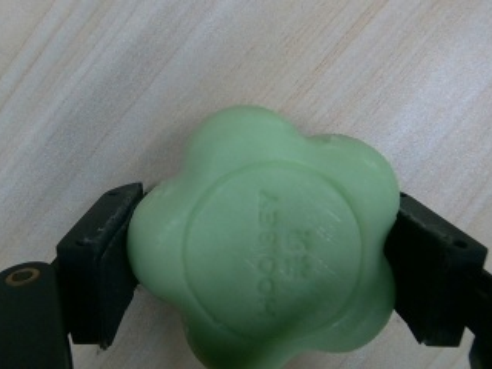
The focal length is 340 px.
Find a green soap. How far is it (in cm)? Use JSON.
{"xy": [257, 232], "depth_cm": 6.5}
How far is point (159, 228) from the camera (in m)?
0.067
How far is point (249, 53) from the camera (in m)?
0.104
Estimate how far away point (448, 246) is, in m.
0.065
